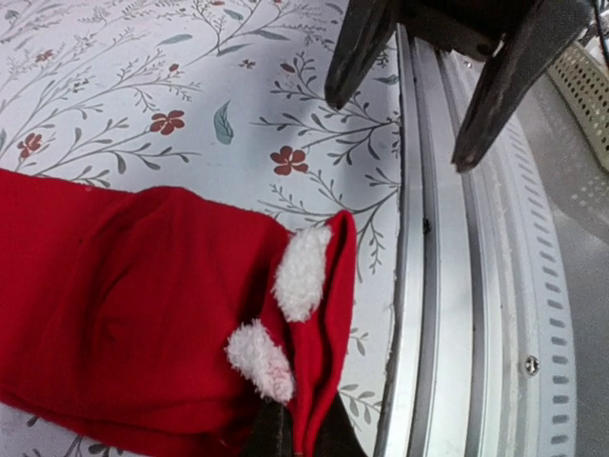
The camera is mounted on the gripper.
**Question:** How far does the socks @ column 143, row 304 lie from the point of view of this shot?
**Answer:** roughly 8.8 centimetres

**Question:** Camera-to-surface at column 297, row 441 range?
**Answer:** roughly 6.3 centimetres

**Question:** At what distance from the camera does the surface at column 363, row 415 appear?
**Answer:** roughly 10.0 centimetres

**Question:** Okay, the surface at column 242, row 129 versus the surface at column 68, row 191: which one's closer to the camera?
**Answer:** the surface at column 68, row 191

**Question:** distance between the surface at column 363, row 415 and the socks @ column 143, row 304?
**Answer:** roughly 8.3 centimetres

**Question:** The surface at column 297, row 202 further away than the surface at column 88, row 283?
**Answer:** yes

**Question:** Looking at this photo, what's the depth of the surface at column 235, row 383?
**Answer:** roughly 8.4 centimetres

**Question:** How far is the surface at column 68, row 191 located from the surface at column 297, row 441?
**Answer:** roughly 11.4 centimetres

